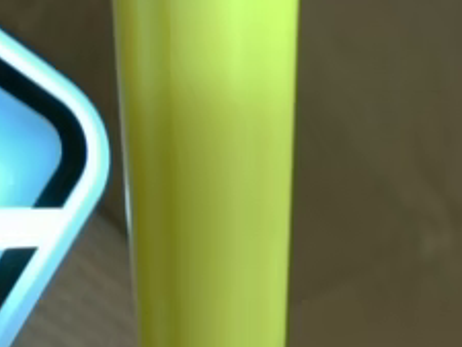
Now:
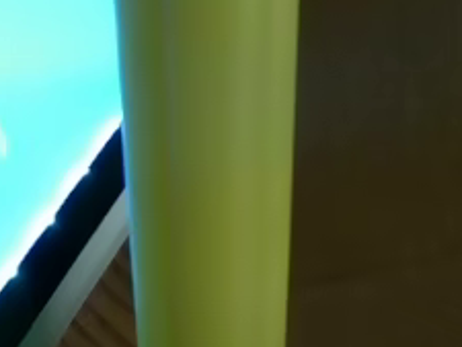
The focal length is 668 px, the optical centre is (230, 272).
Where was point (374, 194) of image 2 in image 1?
[321, 229]
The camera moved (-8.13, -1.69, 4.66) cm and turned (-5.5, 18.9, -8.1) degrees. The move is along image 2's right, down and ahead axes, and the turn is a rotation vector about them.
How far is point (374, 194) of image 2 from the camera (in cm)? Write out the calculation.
Same point in image 1: (321, 229)
Lens distortion: small
Corrected for the turn = (321, 229) rotated by (5.5, -18.9, 8.1) degrees = (109, 161)
Disparity in x = 109 − 374 = -265 px
Pixels from centre = 109 − 230 = -121 px
Depth = (focal length × move right − pixels from centre × move ahead) / disparity = (668 × (-8.13) − (-121) × 4.66) / (-265) = (-5430.84 − (-563.86)) / (-265) = -4866.98 / (-265) = 18.4 cm
